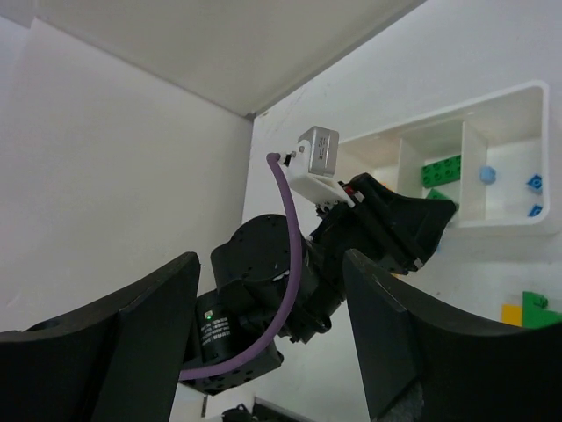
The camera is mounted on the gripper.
depth to the surface at x=17, y=43 (meters) = 0.747
3D distance between the surface at x=65, y=324 and the surface at x=221, y=240 (meters) = 0.892
the surface at x=92, y=400 range from camera (meters) = 0.068
